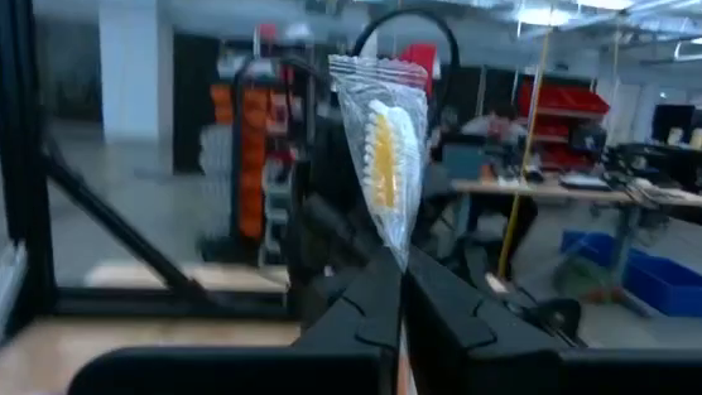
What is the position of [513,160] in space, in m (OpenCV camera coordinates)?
(1.031, -0.232, 2.571)

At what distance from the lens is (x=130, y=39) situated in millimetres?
3821

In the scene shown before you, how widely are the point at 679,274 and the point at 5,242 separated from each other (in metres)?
3.406

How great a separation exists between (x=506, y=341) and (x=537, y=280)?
118.38 inches

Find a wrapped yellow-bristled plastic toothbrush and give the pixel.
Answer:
(385,164)

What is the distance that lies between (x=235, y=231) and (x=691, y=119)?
15.492ft

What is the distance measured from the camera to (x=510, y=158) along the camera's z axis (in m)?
2.607

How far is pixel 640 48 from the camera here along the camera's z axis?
14.505 feet

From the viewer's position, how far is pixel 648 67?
4.450 meters

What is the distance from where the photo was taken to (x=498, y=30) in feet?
14.624

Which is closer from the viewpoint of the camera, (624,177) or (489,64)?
(624,177)

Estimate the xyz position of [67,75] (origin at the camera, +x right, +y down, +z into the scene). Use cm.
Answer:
(-272.9, -117.9, 393.0)

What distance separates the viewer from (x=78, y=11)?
3814mm

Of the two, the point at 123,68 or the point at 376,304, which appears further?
the point at 123,68

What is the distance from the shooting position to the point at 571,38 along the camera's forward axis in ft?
14.665

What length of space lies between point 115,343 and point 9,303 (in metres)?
0.132

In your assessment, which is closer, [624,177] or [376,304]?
[376,304]

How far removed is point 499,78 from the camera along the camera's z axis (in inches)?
178.28
